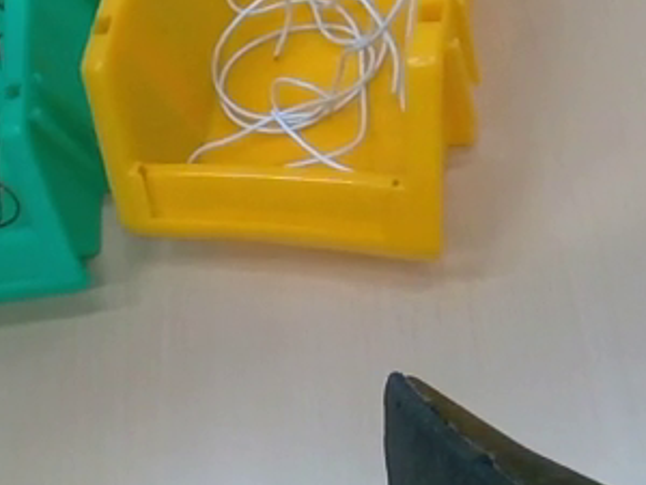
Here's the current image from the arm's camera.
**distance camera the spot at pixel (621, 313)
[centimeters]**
28.5 centimeters

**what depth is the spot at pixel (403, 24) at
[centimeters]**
33.9 centimeters

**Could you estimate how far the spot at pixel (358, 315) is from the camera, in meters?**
0.308 meters

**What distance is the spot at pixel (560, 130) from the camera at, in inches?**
12.4 inches

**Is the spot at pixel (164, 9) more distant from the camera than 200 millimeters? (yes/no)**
Yes

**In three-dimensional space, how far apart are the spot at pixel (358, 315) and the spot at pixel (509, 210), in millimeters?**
64 millimeters

